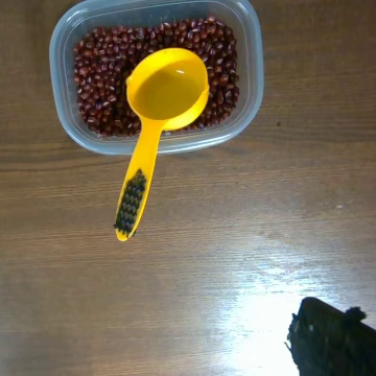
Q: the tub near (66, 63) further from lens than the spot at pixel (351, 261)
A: no
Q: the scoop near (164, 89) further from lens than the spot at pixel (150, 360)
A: no
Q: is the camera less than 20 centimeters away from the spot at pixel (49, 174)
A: no
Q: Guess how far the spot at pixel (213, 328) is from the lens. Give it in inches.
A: 15.0 inches
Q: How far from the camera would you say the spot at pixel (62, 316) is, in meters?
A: 0.360 meters
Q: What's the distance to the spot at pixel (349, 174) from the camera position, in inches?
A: 14.4 inches
